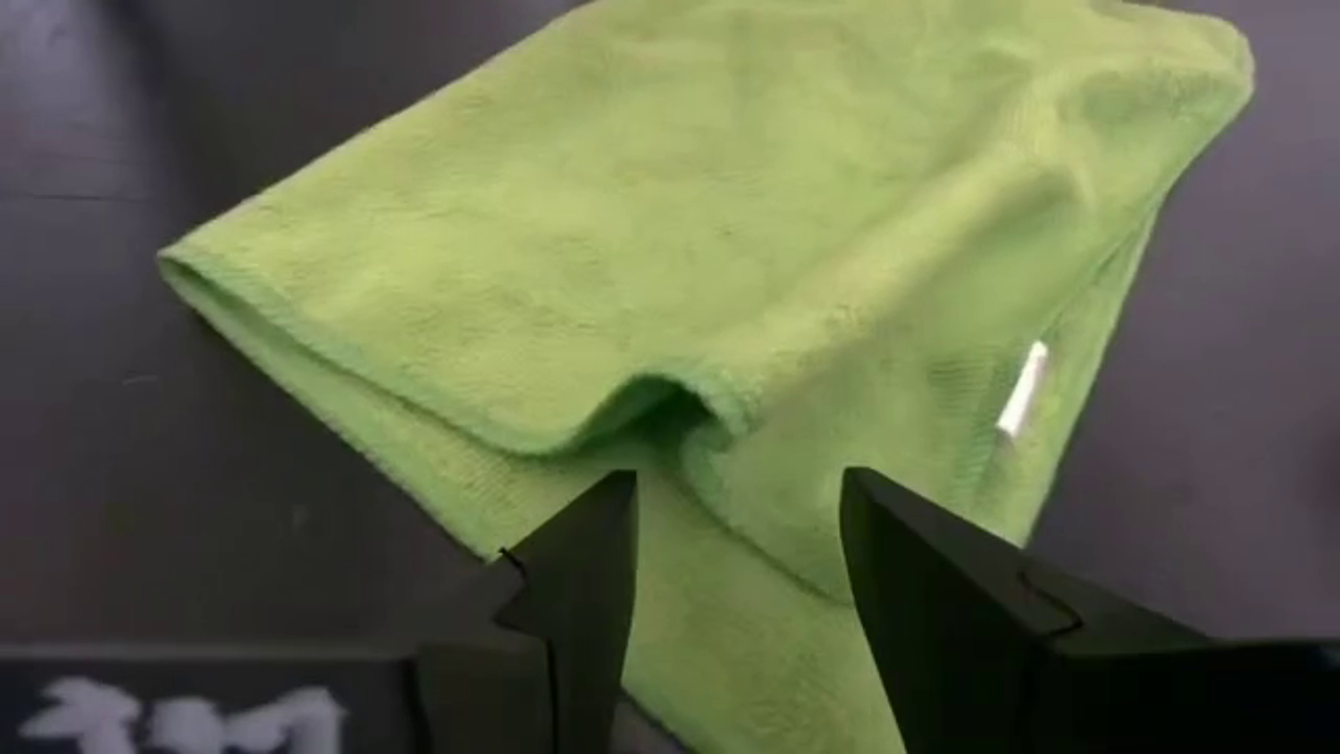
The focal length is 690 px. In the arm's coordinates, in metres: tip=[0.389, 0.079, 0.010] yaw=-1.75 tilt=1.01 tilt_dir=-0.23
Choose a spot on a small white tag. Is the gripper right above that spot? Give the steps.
Small white tag: pixel (1035, 365)
Spot straight below the gripper: (720, 550)
Error right in the picture ≈ 0.078 m
Error up in the picture ≈ 0.051 m
Picture right, in the arm's axes = (cos(yaw), sin(yaw)) = (cos(-1.75), sin(-1.75)) = (-0.178, -0.984)
Picture up, in the arm's axes = (-sin(yaw), cos(yaw)) = (0.984, -0.178)
Move = error right * picture right + error up * picture up = 0.078 * (-0.178, -0.984) + 0.051 * (0.984, -0.178) = (0.036, -0.086) m
Target = tip + move = (0.389, 0.079) + (0.036, -0.086) = (0.425, -0.007) m
Distance to move = sqrt(0.036^2 + (-0.086)^2) = 0.093 m
Lined up (within 0.02 m)? 0.093 >= 0.02, so no
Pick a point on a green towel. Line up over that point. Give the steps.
Green towel: pixel (700, 258)
Spot straight below the gripper: (720, 550)
Error right in the picture ≈ -0.003 m
Error up in the picture ≈ 0.074 m
Picture right, in the arm's axes = (cos(yaw), sin(yaw)) = (cos(-1.75), sin(-1.75)) = (-0.178, -0.984)
Picture up, in the arm's axes = (-sin(yaw), cos(yaw)) = (0.984, -0.178)
Move = error right * picture right + error up * picture up = -0.003 * (-0.178, -0.984) + 0.074 * (0.984, -0.178) = (0.073, -0.010) m
Target = tip + move = (0.389, 0.079) + (0.073, -0.010) = (0.462, 0.069) m
Distance to move = sqrt(0.073^2 + (-0.010)^2) = 0.074 m
Lined up before moving (within 0.02 m)? 0.074 >= 0.02, so no
